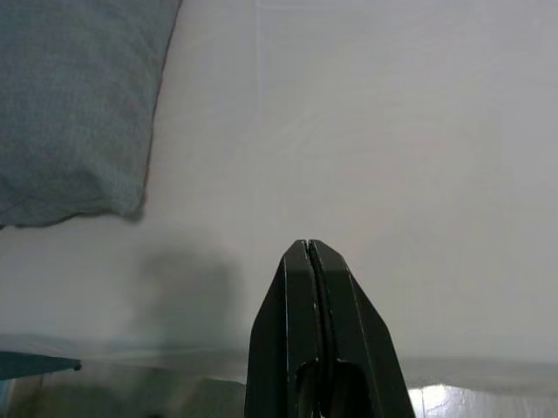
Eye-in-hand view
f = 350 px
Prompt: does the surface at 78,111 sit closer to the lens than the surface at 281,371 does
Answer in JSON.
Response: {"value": false}

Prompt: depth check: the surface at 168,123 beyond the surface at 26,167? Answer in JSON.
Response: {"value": true}

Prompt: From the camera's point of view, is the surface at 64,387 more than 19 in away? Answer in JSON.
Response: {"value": true}

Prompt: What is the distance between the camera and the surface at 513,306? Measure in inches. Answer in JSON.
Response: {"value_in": 11.6}

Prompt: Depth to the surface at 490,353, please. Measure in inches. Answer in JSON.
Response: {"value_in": 11.7}

